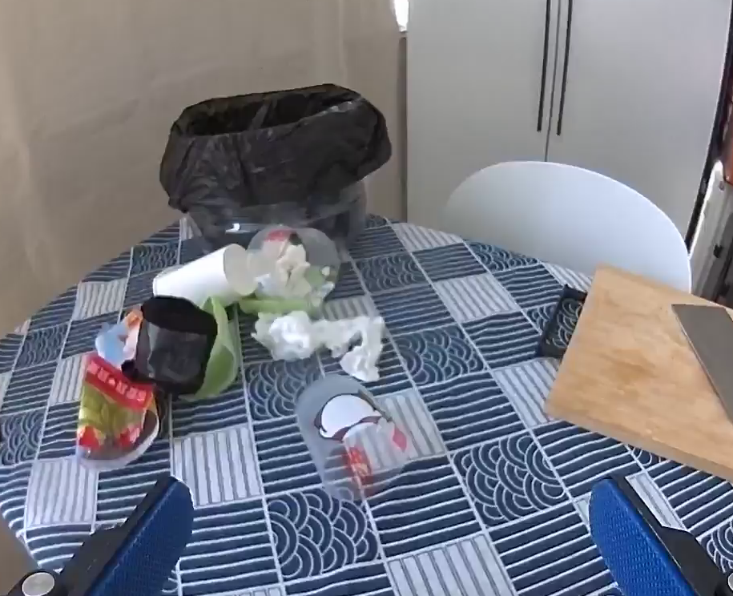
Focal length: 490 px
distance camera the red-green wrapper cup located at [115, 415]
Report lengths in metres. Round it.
The camera is 0.38 m from the red-green wrapper cup located at [115, 415].
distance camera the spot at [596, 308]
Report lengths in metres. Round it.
The camera is 0.48 m from the spot at [596, 308].
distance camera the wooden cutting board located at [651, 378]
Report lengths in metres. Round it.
The camera is 0.40 m from the wooden cutting board located at [651, 378].
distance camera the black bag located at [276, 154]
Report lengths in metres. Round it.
The camera is 0.48 m from the black bag located at [276, 154].
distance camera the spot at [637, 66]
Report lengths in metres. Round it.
The camera is 1.13 m from the spot at [637, 66].
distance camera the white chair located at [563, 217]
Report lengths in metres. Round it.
The camera is 0.68 m from the white chair located at [563, 217].
